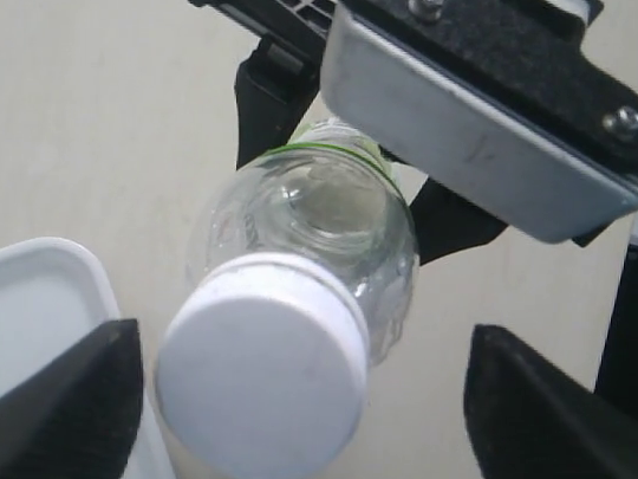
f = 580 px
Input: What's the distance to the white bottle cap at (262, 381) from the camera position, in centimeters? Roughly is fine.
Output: Roughly 10 cm
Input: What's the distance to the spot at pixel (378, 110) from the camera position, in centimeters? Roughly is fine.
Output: Roughly 12 cm
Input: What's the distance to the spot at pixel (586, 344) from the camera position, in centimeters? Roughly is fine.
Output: Roughly 35 cm
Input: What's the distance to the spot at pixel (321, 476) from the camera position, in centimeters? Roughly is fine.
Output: Roughly 34 cm
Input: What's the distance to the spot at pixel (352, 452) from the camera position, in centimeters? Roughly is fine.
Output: Roughly 34 cm
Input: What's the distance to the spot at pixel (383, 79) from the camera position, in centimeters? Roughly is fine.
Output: Roughly 12 cm
